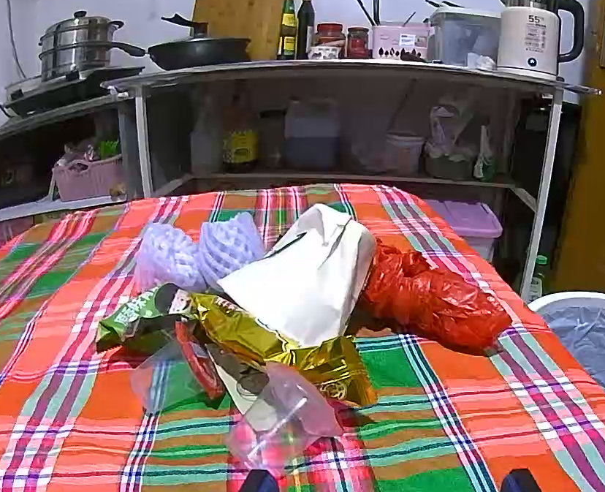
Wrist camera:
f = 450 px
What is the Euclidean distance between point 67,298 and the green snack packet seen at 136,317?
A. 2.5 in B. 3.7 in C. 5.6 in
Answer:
C.
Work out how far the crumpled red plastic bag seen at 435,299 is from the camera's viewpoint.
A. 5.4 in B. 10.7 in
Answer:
B.
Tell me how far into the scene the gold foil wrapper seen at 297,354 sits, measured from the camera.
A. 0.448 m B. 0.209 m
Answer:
B.
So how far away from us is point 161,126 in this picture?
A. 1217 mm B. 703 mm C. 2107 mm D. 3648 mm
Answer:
A.
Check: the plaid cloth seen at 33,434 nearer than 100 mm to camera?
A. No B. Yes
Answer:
A.
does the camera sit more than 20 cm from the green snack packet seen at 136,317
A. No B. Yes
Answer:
B.
